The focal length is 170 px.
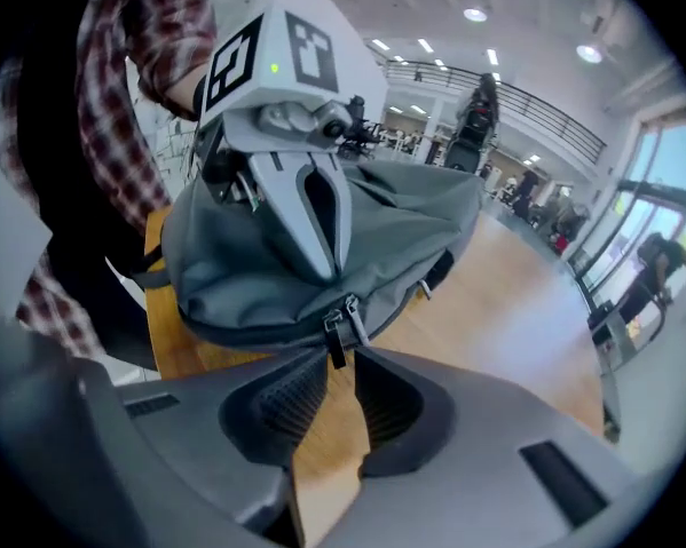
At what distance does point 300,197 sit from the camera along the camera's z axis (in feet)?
0.368

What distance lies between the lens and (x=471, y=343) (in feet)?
0.597

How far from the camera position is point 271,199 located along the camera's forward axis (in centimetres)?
10.0

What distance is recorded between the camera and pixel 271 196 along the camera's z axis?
99 mm

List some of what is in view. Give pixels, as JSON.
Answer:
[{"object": "bag", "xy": [417, 219]}]

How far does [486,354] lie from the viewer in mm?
172

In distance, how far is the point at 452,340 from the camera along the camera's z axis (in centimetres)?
18.4
